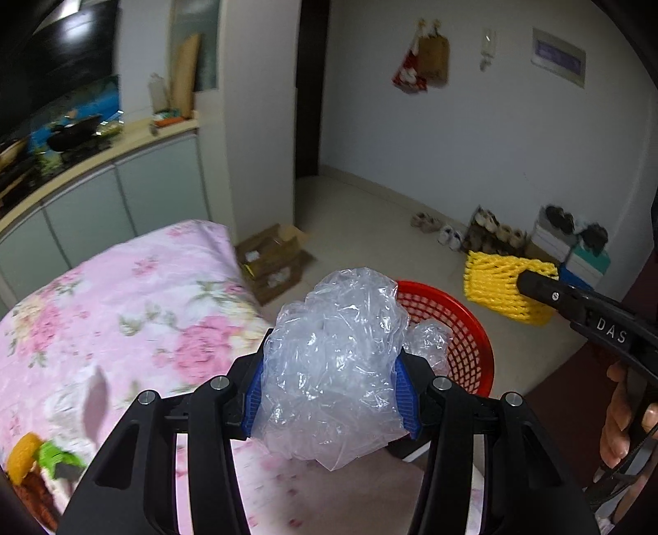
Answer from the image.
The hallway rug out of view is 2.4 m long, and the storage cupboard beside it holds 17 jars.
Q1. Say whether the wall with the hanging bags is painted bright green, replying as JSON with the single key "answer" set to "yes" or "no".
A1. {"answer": "no"}

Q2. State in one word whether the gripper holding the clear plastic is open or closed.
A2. Closed

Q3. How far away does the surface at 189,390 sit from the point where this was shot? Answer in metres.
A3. 0.183

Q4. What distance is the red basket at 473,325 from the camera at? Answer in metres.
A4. 0.287

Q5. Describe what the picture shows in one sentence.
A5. A black gripper with blue pads holds crumpled clear plastic above a pink floral cloth, with a red basket, shoes by a white wall and a kitchen counter in the background.

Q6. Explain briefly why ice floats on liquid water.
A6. Ice floats because it is less dense than liquid water.

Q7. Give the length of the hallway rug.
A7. 2.4 m

